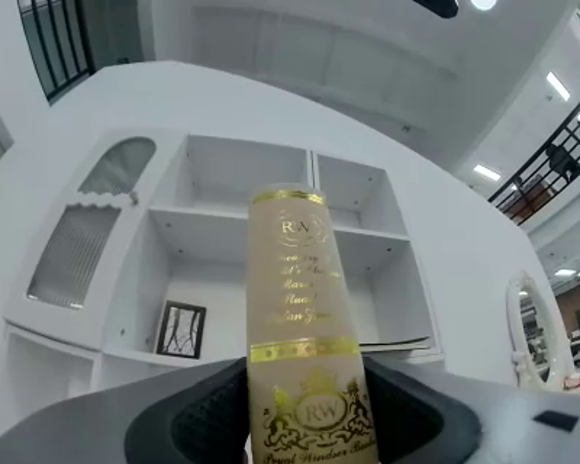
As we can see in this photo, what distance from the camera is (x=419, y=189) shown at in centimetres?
117.9

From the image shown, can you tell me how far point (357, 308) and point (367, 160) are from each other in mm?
918

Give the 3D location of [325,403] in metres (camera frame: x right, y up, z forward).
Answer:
(0.014, -0.071, 0.074)

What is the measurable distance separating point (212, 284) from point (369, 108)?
4.382 m

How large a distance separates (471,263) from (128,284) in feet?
4.499

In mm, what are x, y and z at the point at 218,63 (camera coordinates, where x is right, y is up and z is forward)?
(-1307, 3038, 3376)

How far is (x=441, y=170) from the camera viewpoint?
4.746 ft

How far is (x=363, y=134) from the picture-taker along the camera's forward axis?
1464 mm

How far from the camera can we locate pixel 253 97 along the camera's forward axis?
59.03 inches

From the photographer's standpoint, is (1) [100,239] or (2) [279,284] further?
(1) [100,239]

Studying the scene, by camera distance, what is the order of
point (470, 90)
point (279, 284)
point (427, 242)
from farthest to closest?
point (470, 90) > point (427, 242) > point (279, 284)

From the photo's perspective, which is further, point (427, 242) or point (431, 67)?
point (431, 67)

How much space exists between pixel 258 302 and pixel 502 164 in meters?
5.631

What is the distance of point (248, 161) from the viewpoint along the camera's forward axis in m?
0.736

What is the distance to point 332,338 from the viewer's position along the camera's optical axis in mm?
89

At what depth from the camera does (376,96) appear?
3570 millimetres

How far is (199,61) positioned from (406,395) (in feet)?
15.848

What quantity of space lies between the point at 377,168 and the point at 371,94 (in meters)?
3.862

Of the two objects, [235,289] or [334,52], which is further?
[334,52]

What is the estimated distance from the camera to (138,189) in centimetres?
48.5

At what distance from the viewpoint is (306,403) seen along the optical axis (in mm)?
74

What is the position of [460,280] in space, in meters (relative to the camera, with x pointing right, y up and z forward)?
(0.777, -0.211, 0.819)

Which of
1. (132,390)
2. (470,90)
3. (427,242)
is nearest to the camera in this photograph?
(132,390)
